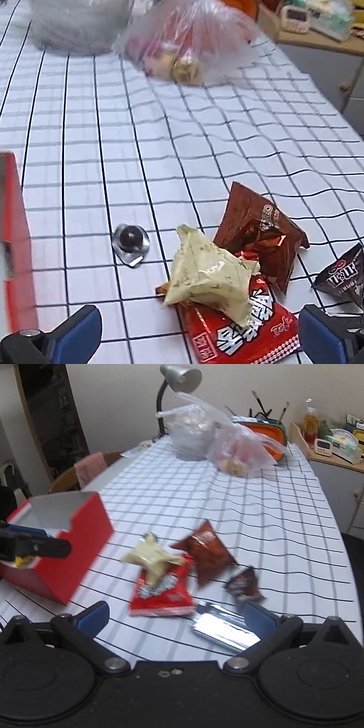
Along the camera's viewing axis, the brown packet at pixel column 259, row 232 is 34.1 centimetres out.
The distance from the cream packet at pixel column 210, row 278 to the wrapped chocolate ball at pixel column 130, row 238 is 11.9 centimetres.
Judging by eye, the red box at pixel column 15, row 229 is 24.9 centimetres from the camera.
Looking at the cream packet at pixel column 210, row 278 and the small dark packet at pixel column 346, row 278, what sits nearer the lens is the cream packet.
The Euclidean distance from the red packet at pixel column 242, row 338 to the brown packet at pixel column 259, row 232 measures 9.9 centimetres.
In camera coordinates, the red packet at pixel column 242, row 338 has a depth of 28.5 centimetres.
From the lens, the surface at column 15, row 128 is about 48.3 centimetres away.
The wrapped chocolate ball at pixel column 130, row 238 lies at roughly 36.6 centimetres from the camera.
